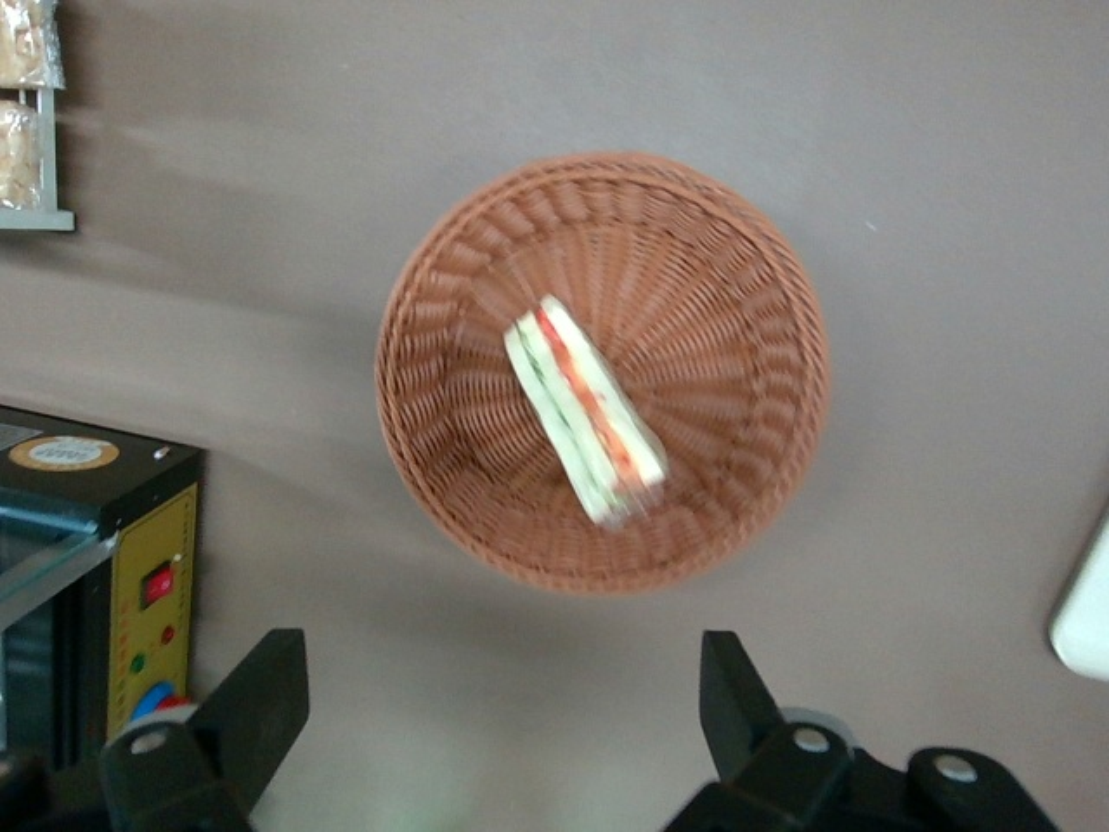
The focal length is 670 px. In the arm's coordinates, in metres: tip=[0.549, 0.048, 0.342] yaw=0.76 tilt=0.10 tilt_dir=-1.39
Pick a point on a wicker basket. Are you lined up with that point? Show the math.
Wicker basket: pixel (690, 293)
Spot straight below the gripper: (559, 407)
Offset right in the image: about 0.087 m
Offset up in the image: about 0.064 m
Image right, in the arm's axes = (cos(yaw), sin(yaw)) = (cos(0.76), sin(0.76)) = (0.725, 0.689)
Image up, in the arm's axes = (-sin(yaw), cos(yaw)) = (-0.689, 0.725)
Move = offset right * image right + offset up * image up = 0.087 * (0.725, 0.689) + 0.064 * (-0.689, 0.725) = (0.019, 0.106) m
Target = tip + move = (0.549, 0.048) + (0.019, 0.106) = (0.568, 0.154) m
Distance to move = sqrt(0.019^2 + 0.106^2) = 0.108 m
Lined up (within 0.02 m)? 0.108 >= 0.02, so no
